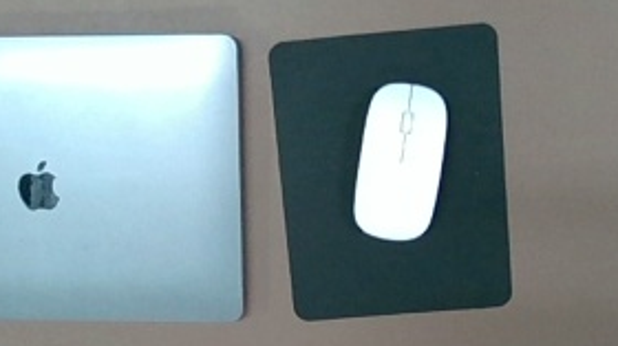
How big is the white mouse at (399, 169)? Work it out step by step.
Actual span: about 11.0 cm
Opposite edges: (390, 238), (411, 85)
Apparent span = sqrt((411 - 390)^2 + (238 - 85)^2) = 154 px
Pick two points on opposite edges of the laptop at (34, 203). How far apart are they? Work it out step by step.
Actual span: about 21.0 cm
Opposite edges: (34, 38), (34, 318)
Apparent span = 318 - 38 = 280 px
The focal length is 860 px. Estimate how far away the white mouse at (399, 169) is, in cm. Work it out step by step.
Depth = focal length * actual span / apparent span = 860 * 11.0 / 154 = 61.4 cm
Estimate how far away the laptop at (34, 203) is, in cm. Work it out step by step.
Depth = focal length * actual span / apparent span = 860 * 21.0 / 280 = 64.5 cm
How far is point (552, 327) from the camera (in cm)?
64.6
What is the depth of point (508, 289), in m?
0.642
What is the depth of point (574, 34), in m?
0.606
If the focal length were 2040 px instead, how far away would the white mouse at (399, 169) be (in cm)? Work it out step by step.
Depth = focal length * actual span / apparent span = 2040 * 11.0 / 154 = 145.7 cm
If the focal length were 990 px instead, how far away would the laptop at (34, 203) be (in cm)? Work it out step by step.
Depth = focal length * actual span / apparent span = 990 * 21.0 / 280 = 74.2 cm
